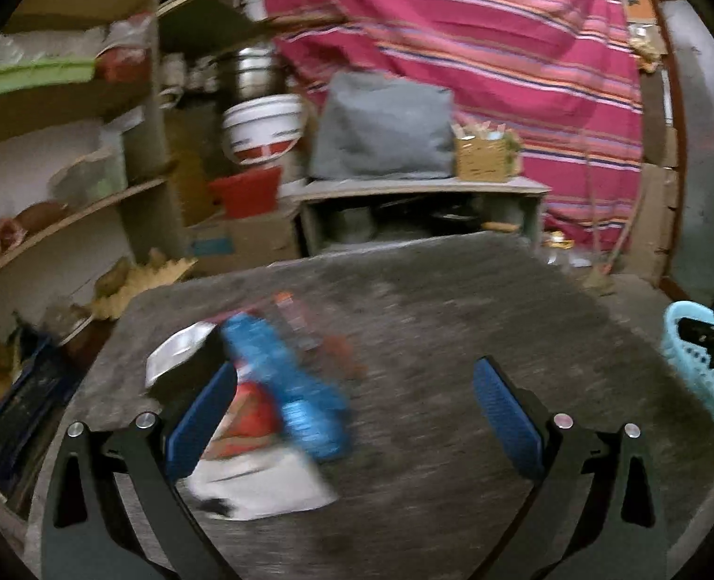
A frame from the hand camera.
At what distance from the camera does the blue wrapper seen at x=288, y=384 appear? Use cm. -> Estimated at 19.0 cm.
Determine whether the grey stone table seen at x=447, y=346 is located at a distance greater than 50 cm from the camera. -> No
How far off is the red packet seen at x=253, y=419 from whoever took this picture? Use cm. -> 16.9 cm, roughly.
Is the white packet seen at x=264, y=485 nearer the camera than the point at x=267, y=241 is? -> Yes
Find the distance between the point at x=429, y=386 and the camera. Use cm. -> Estimated at 23.9 cm.
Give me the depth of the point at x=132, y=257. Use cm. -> About 76.4 cm from the camera.
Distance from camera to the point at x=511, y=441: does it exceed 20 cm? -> No
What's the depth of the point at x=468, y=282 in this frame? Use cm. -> The depth is 37.8 cm.
